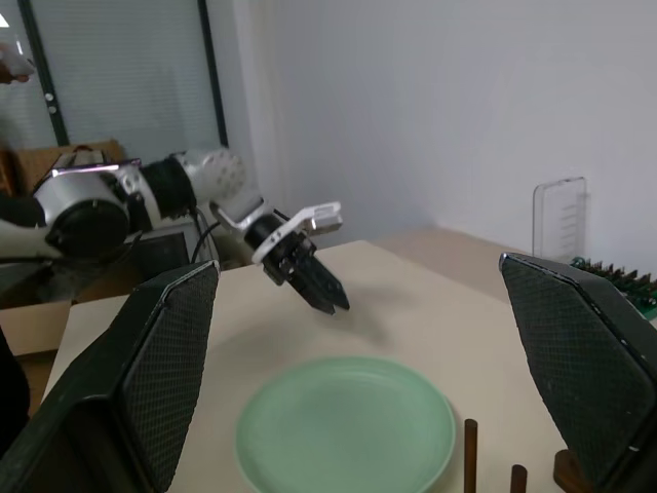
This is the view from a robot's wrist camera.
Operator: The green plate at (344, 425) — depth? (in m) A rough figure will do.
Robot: 0.37m
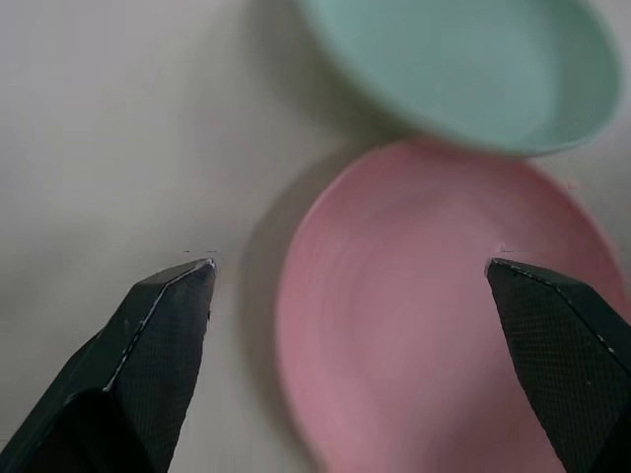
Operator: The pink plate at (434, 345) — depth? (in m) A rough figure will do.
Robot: 0.19m
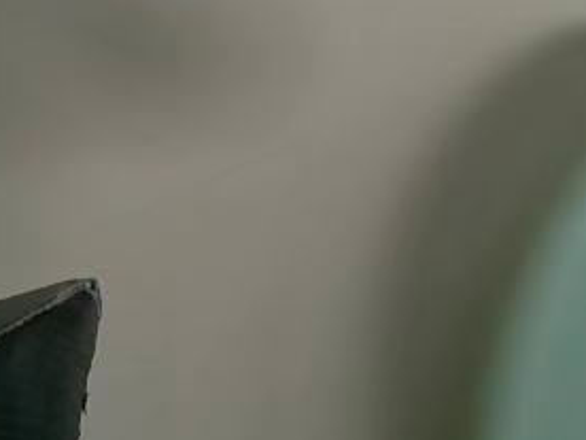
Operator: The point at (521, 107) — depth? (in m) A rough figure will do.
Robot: 0.17m
